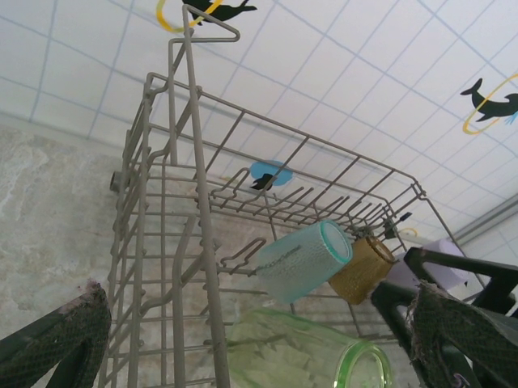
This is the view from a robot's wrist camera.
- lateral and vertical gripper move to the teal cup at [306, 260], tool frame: Right 5.1 cm, then down 15.2 cm
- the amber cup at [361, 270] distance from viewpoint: 41.6 cm
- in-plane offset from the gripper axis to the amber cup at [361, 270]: Right 13.3 cm, then down 20.6 cm
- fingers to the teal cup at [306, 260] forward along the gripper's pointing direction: 20.8 cm
